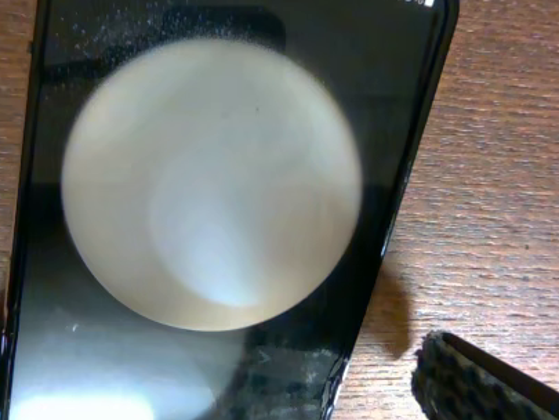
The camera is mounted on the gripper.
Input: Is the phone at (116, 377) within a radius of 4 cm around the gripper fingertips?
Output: Yes
